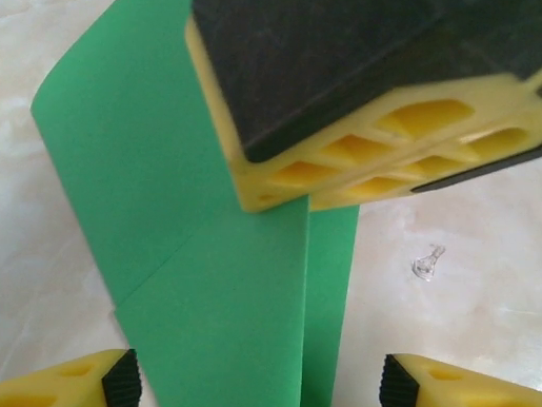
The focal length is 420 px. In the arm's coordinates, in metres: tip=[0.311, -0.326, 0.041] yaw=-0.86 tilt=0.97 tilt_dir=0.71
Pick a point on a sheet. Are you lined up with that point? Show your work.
Sheet: at (221, 323)
Spot straight below the gripper: (260, 376)
Gap right in the picture ~ -0.010 m
Gap up in the picture ~ 0.013 m
Picture right, in the arm's axes = (cos(yaw), sin(yaw)) = (cos(-0.86), sin(-0.86)) = (0.652, -0.758)
Picture up, in the arm's axes = (-sin(yaw), cos(yaw)) = (0.758, 0.652)
Move = gap right * picture right + gap up * picture up = -0.010 * (0.652, -0.758) + 0.013 * (0.758, 0.652) = (0.003, 0.016) m
New position = tip + move = (0.311, -0.326) + (0.003, 0.016) = (0.314, -0.310) m
Length of the move = sqrt(0.003**2 + 0.016**2) = 0.016 m
Lined up (within 0.02 m)? 0.016 < 0.02, so yes
